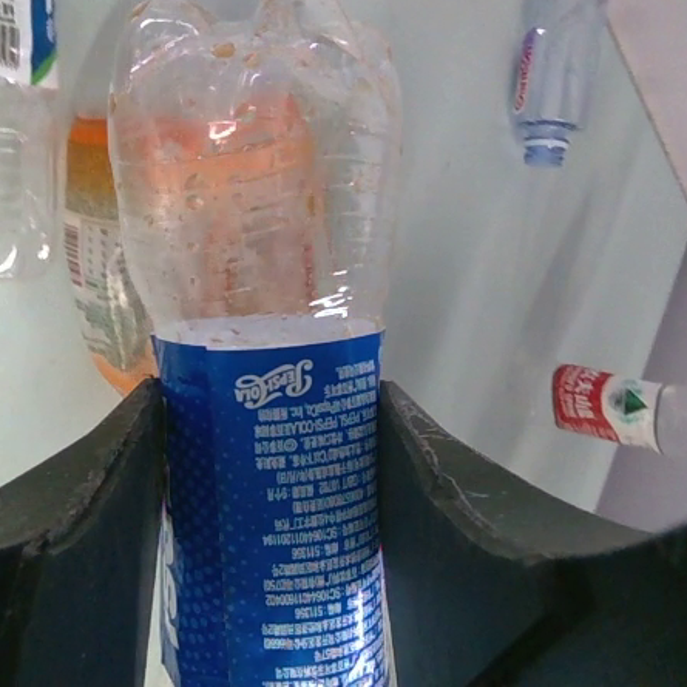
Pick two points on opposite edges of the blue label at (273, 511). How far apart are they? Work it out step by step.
Physical span ≈ 4.1 cm
Opposite edges: (168, 514), (375, 510)
Apparent span = √((375 − 168)² + (514 − 510)²) = 207 px
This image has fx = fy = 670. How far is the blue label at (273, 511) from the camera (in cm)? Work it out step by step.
Distance = focal length × physical span / apparent span = 670 × 4.1 / 207 = 13.3 cm
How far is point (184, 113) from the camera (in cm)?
12.5
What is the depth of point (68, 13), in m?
0.287
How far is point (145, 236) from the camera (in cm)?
12.9
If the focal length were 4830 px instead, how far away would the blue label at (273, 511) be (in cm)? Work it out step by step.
Distance = focal length × physical span / apparent span = 4830 × 4.1 / 207 = 95.7 cm
